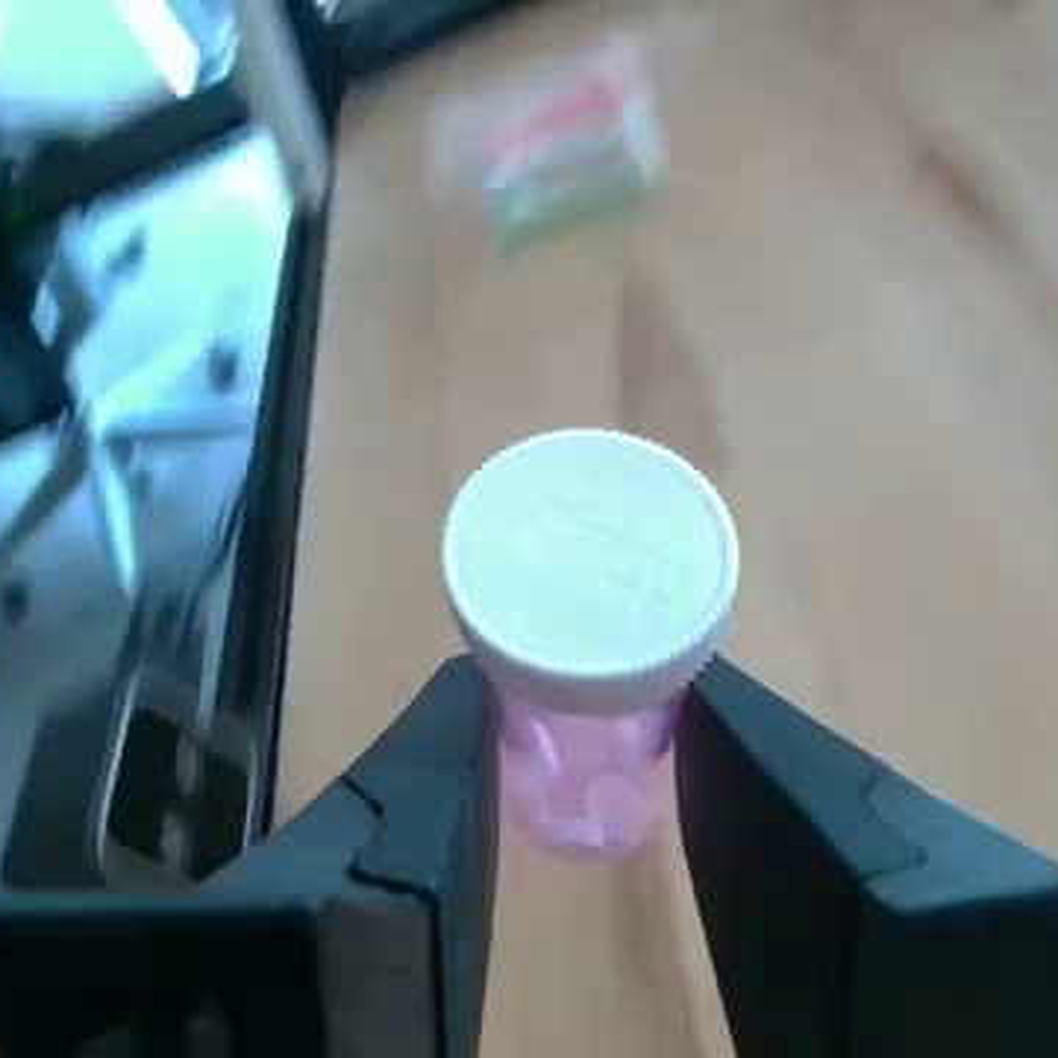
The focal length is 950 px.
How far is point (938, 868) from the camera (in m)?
0.06
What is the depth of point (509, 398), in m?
0.30
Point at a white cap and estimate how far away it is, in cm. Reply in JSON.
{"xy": [589, 530], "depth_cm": 8.5}
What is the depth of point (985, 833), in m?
0.07
